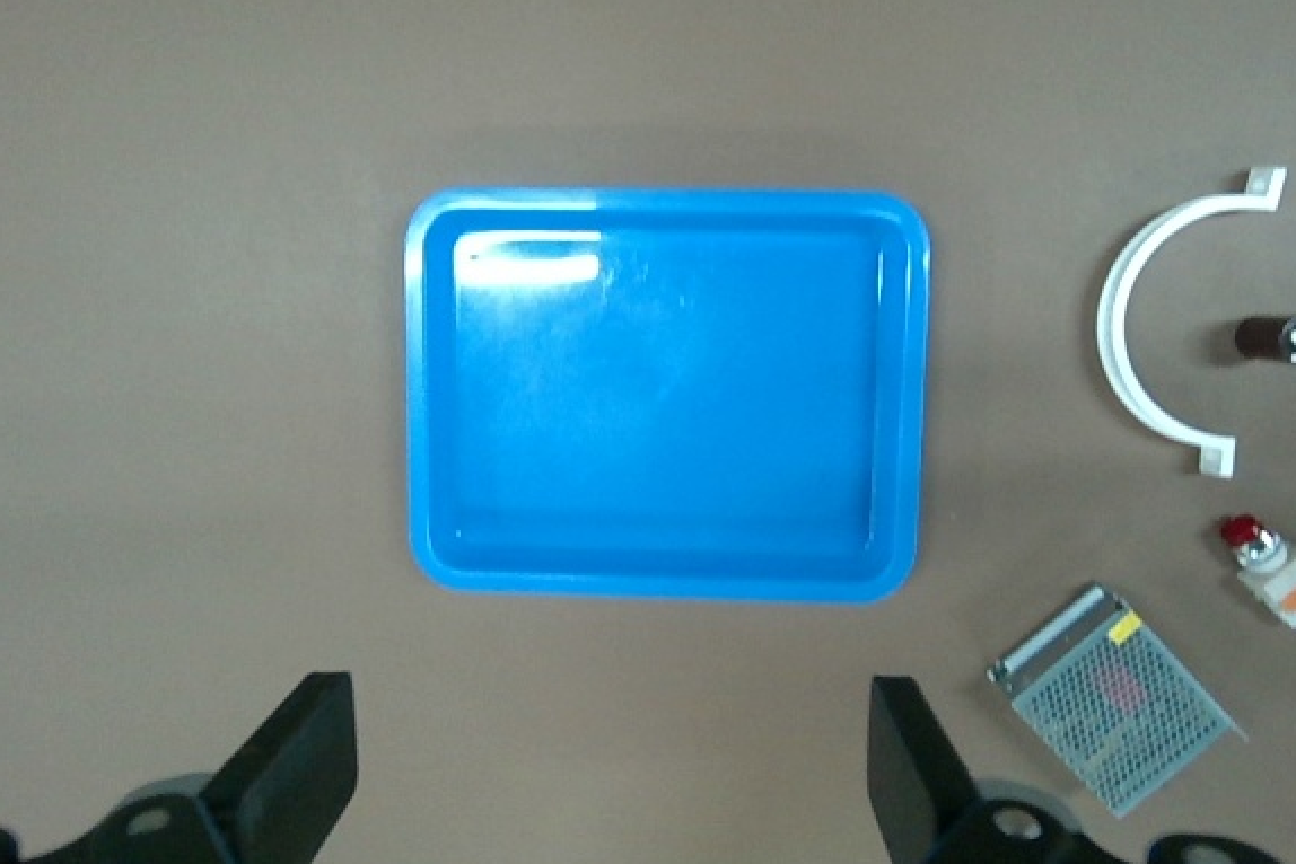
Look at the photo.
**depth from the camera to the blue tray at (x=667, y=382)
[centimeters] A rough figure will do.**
It's about 59 centimeters away.

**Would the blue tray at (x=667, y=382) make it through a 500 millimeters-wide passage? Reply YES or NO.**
YES

